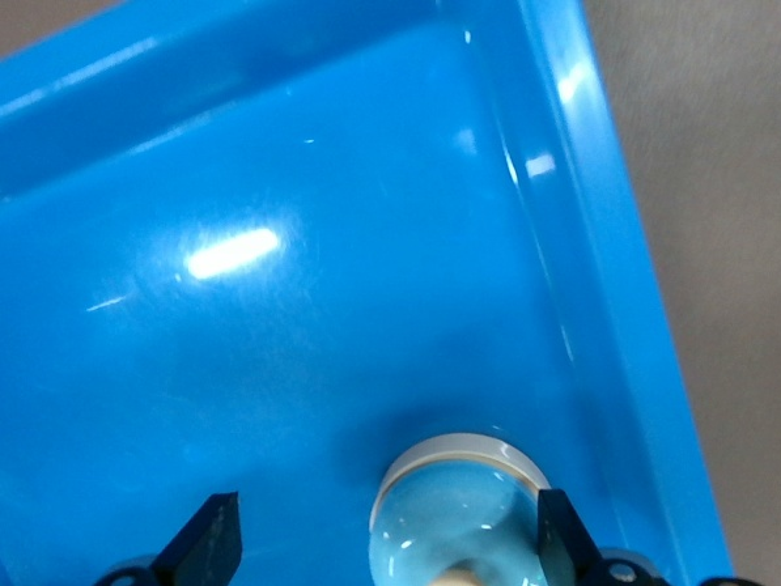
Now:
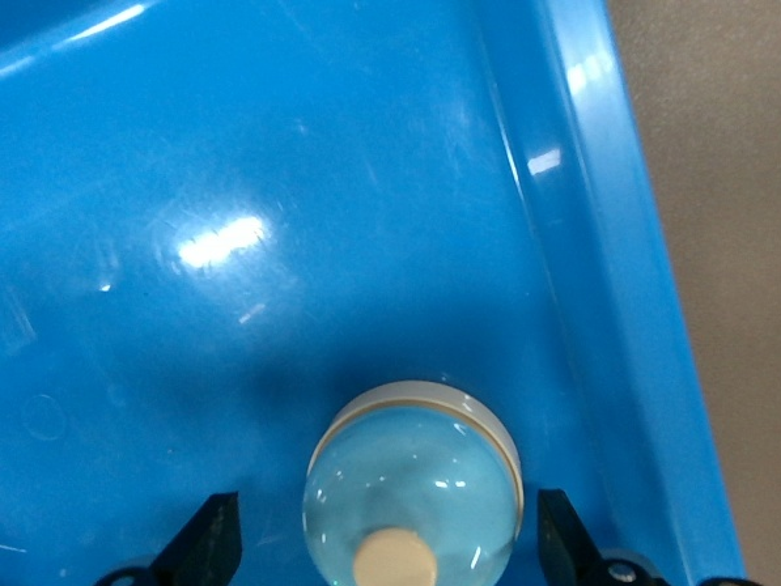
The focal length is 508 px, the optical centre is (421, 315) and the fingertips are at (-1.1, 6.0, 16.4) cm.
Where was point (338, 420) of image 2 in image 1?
[395, 473]
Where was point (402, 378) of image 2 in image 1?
[444, 432]
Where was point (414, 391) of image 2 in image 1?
[458, 447]
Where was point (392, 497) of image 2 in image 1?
[450, 542]
